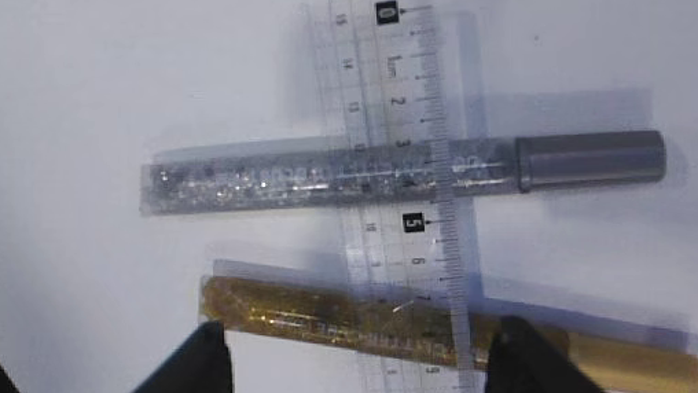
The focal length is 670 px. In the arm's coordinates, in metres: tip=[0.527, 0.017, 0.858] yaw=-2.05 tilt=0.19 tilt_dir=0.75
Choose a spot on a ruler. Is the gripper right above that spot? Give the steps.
Ruler: at (378, 30)
Where the gripper would land: (391, 216)
Gap right in the image ≈ -0.006 m
Gap up in the image ≈ 0.046 m
Image right, in the arm's axes = (cos(yaw), sin(yaw)) = (cos(-2.05), sin(-2.05)) = (-0.461, -0.887)
Image up, in the arm's axes = (-sin(yaw), cos(yaw)) = (0.887, -0.461)
Move = gap right × image right + gap up × image up = -0.006 × (-0.461, -0.887) + 0.046 × (0.887, -0.461) = (0.044, -0.016) m
Target = tip + move = (0.527, 0.017) + (0.044, -0.016) = (0.571, 0.001) m
Distance to move = √(0.044² + (-0.016)²) = 0.047 m
Lined up (within 0.02 m)? 0.047 ≥ 0.02, so no
